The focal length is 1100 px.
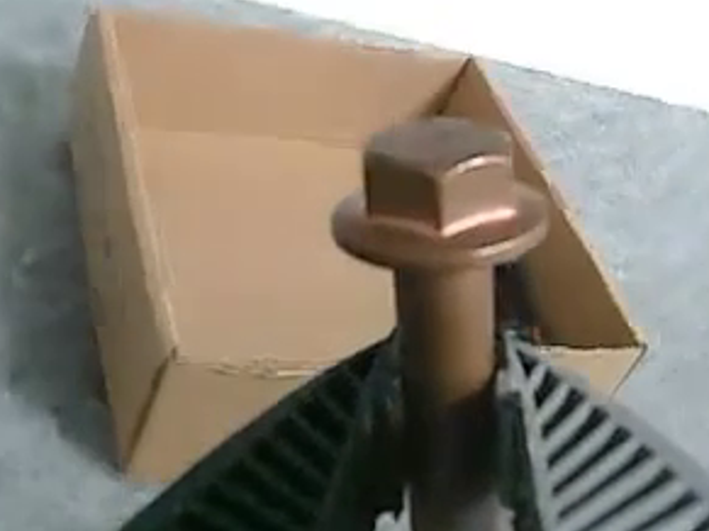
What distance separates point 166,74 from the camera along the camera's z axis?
39.2 cm

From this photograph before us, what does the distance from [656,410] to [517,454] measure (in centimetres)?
30.7

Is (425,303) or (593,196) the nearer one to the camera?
(425,303)

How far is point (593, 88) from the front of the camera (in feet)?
1.866

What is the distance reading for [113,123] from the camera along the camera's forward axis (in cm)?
33.8

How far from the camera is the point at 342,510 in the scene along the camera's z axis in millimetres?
105

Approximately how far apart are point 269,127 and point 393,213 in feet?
1.037

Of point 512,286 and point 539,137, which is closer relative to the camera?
point 512,286

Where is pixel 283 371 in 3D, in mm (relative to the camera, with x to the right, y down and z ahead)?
(-18, 28, 295)

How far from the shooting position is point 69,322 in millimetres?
344

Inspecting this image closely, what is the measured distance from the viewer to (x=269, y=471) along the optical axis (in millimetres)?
109

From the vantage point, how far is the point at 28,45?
0.441 m

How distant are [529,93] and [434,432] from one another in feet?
1.454

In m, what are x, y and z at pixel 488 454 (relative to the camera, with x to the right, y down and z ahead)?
(0.014, 0.020, 0.119)

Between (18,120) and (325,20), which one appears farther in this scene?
(325,20)

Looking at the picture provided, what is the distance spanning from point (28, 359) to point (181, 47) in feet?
0.399

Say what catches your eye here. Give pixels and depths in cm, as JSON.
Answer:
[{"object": "bolt", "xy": [437, 213], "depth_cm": 10.8}]

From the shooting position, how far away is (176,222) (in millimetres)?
388
